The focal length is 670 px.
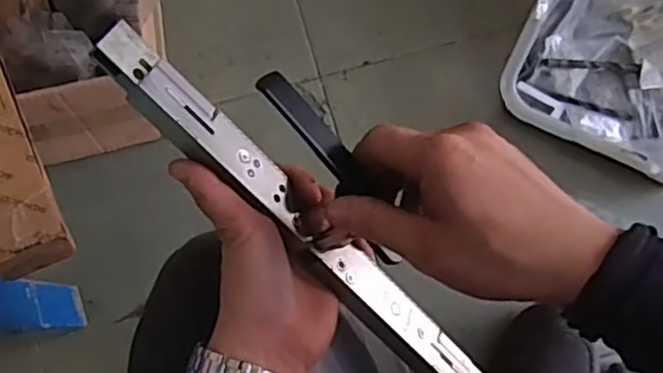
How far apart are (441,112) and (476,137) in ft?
1.599

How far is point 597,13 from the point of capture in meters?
0.858

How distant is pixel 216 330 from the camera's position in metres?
0.395

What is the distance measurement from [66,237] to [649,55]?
28.30 inches

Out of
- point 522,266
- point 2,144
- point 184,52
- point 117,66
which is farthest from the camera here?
point 184,52

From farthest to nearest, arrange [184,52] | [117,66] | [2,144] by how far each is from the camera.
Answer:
[184,52], [2,144], [117,66]

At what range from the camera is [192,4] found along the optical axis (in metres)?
0.846

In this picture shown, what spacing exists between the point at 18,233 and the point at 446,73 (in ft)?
1.810

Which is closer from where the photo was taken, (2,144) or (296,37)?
(2,144)

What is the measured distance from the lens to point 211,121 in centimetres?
40.2

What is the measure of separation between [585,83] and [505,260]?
58.9 cm

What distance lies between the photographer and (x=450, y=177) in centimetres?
34.3

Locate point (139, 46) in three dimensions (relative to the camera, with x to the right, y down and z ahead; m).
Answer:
(-0.114, -0.083, 0.386)

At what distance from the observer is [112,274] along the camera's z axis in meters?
0.781

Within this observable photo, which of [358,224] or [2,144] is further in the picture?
[2,144]

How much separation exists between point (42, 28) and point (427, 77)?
45.8 centimetres

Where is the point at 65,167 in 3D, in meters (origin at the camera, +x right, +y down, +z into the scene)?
(-0.306, -0.022, 0.742)

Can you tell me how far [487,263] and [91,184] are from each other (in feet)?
1.837

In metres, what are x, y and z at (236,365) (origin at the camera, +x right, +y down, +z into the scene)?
(-0.055, 0.102, 0.379)

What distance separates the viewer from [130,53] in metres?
0.379

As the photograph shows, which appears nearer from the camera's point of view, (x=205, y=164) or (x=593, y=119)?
(x=205, y=164)

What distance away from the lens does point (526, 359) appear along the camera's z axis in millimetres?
734

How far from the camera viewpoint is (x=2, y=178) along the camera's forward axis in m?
0.527
